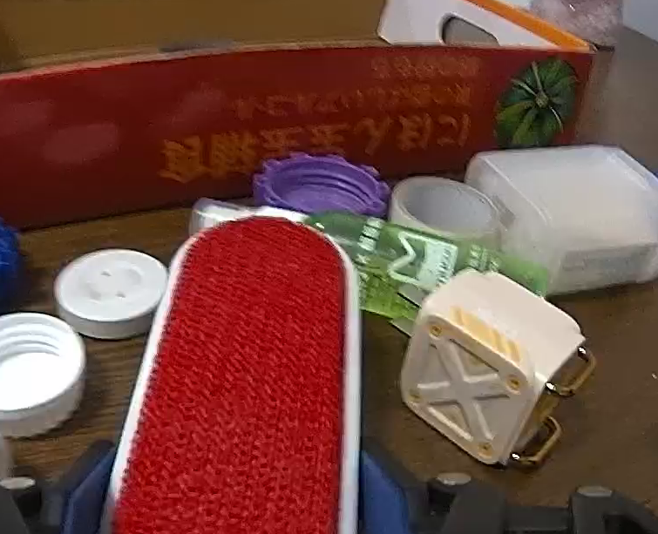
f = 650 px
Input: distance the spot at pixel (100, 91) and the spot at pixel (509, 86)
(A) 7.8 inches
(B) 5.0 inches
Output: (A)
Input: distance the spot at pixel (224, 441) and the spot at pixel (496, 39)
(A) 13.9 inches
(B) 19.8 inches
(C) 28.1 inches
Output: (A)
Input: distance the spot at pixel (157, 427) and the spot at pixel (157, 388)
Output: 0.4 inches
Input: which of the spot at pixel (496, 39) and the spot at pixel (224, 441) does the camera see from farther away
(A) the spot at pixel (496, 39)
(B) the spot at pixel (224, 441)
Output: (A)
